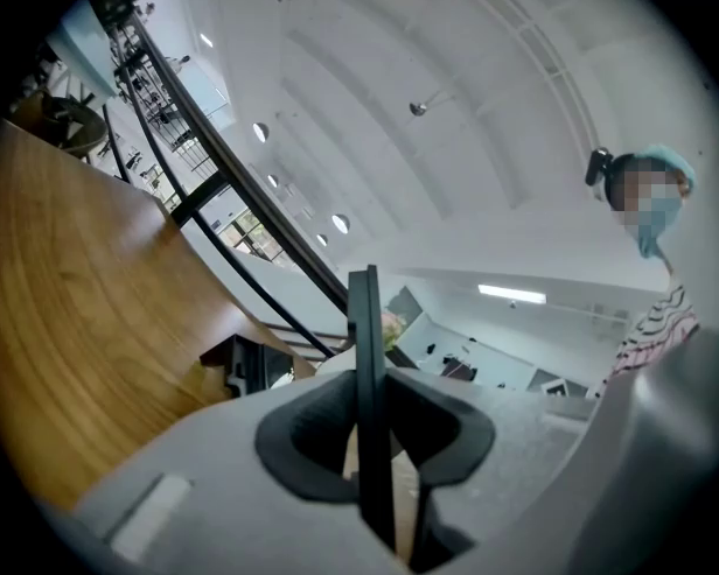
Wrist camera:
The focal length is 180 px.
| the handset seen at [368, 371] camera range (metres) | 0.10 |
| d_depth(the surface at [419, 210], the surface at [504, 274]) (metres) | 2.10 |
| the surface at [396, 350] vs the surface at [500, 182] farther | surface at [500, 182] |
| the surface at [390, 162] z distance from camera (metres) | 3.36 |
| depth to the surface at [355, 132] (metres) | 3.23 |
| the surface at [362, 153] distance to camera (metres) | 3.61 |
| dist the surface at [396, 350] to the handset seen at [368, 371] (metres) | 0.87 |
| straight-line distance the surface at [419, 210] to the surface at [504, 274] (metres) | 2.70 |
